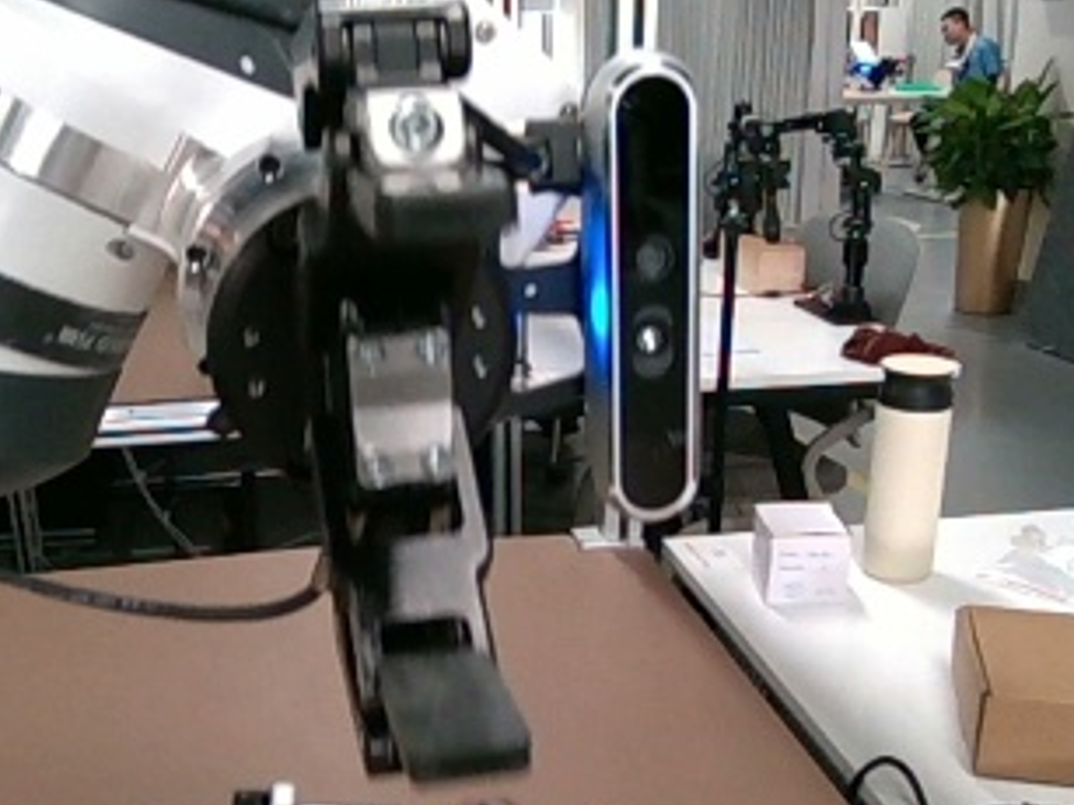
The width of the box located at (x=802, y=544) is 0.09 m.
